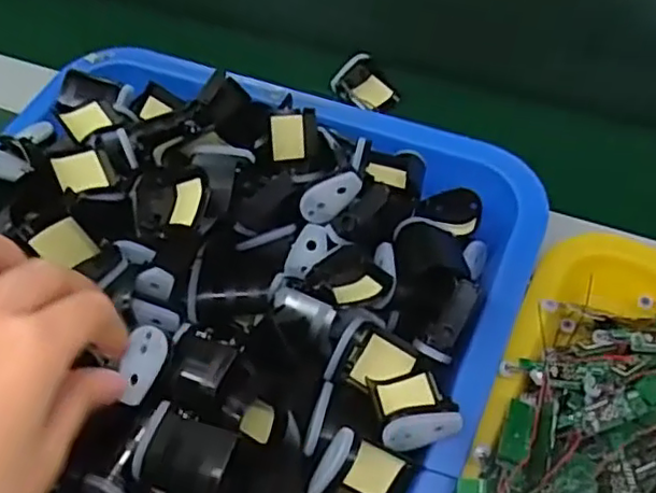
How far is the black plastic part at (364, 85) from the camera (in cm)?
48.4
